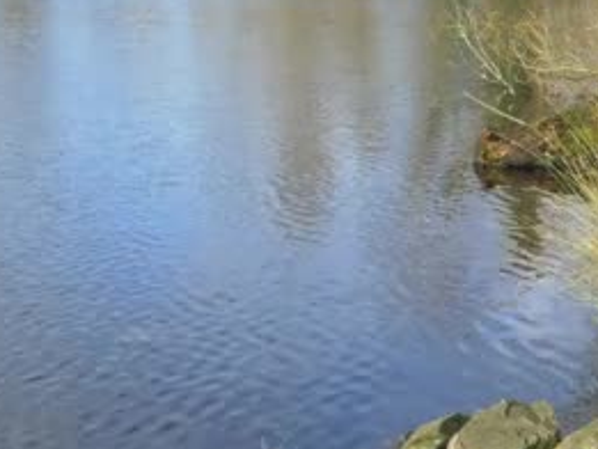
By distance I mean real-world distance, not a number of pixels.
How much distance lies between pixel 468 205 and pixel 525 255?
2.38m

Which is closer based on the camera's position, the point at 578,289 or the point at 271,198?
the point at 578,289

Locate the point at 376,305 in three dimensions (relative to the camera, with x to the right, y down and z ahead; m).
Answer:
(0.67, 0.69, 11.81)

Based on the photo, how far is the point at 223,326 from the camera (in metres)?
11.2

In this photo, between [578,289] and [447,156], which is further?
[447,156]

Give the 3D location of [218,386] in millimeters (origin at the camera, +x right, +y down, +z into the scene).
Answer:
(-567, 1147, 9893)

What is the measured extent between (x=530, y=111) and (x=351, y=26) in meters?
12.5

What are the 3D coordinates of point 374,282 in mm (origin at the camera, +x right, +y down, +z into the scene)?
(684, 528, 12508)

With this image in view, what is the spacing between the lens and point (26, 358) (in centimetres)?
1041

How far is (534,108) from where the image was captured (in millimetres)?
20679

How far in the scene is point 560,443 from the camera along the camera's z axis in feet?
23.2

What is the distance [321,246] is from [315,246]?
7 cm

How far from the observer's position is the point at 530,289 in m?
12.4

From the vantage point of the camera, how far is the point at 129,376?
10.0m

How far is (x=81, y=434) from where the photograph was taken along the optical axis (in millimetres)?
9030

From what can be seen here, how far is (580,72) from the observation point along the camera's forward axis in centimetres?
1501

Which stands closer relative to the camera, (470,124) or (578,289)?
(578,289)

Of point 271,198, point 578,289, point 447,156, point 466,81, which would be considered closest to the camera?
point 578,289

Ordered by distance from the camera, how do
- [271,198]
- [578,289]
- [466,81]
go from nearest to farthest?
[578,289], [271,198], [466,81]

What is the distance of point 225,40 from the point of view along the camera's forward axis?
30355 millimetres

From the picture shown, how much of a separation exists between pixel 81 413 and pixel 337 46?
2045 centimetres

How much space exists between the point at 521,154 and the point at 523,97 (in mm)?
3959

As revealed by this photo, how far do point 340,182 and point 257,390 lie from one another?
7.24 m
